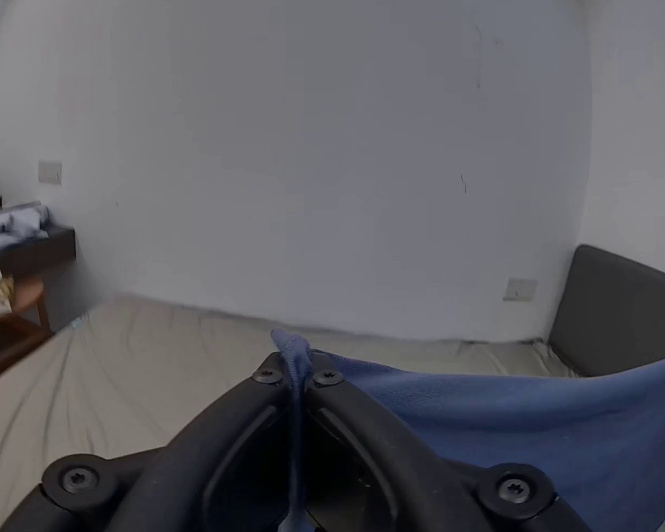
Query: In this picture, how far from the camera is the spot at (389, 101)? Answer in centimeters.
Result: 99.7
Query: Need depth of the spot at (88, 267) from the camera. Answer in centimeters.
Result: 114.2
Query: Give me the depth of the spot at (144, 407). Answer in centimeters.
Result: 66.4
Query: Can you estimate how far the spot at (222, 264) is from the spot at (163, 368)? Answer in centimeters.
Result: 46.9
Query: Pick the nearer of the spot at (163, 368) and the spot at (419, 270).
Result: spot at (163, 368)
Query: How far away does the spot at (222, 264) sit from the point where this was shot? Answer in centimeters.
Result: 115.5
